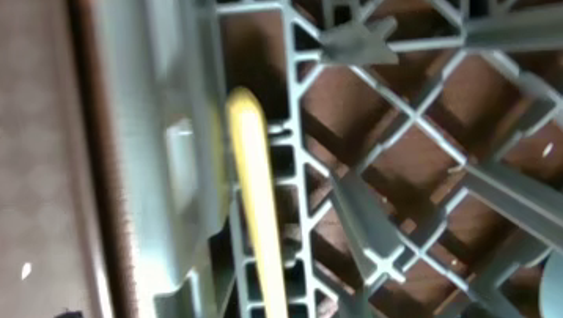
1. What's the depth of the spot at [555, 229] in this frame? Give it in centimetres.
14.2
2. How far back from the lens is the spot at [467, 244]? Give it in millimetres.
223
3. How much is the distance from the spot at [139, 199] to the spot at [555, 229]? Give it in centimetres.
11.1
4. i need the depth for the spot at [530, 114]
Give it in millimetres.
197
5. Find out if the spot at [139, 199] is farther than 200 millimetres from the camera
nope
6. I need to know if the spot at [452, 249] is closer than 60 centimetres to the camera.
yep
